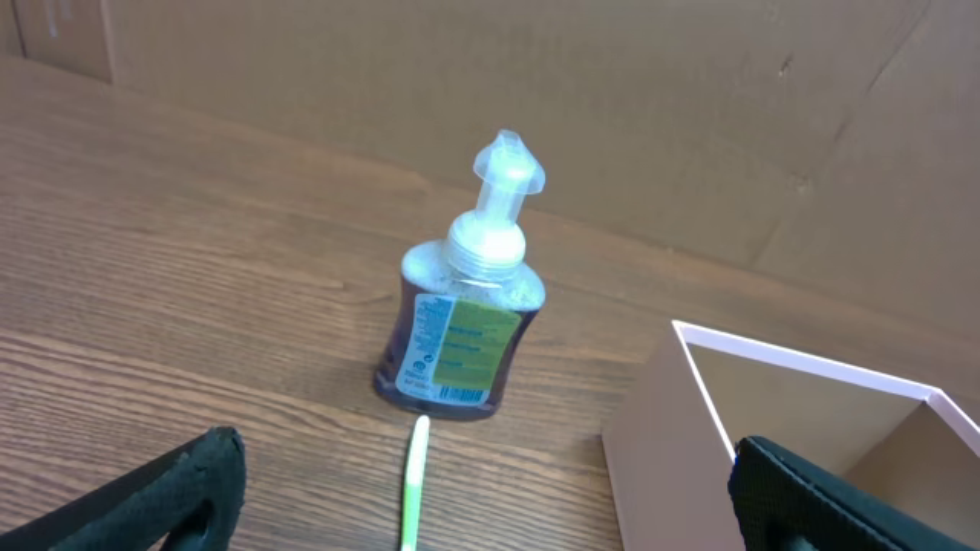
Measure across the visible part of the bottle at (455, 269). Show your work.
Physical size ≈ 8.1 cm
Edge pixels: (403, 257), (544, 290)
Size in pixels = √((544 - 403)² + (290 - 257)²) = 145 px
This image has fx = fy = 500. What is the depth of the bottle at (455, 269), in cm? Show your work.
Distance from the camera = focal length · physical size / size in pixels = 500 · 8.1 / 145 = 27.9 cm
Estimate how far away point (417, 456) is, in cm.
27.3
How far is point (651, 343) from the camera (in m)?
0.448
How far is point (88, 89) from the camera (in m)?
0.542
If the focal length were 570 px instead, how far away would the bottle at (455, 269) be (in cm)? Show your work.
Distance from the camera = focal length · physical size / size in pixels = 570 · 8.1 / 145 = 31.8 cm
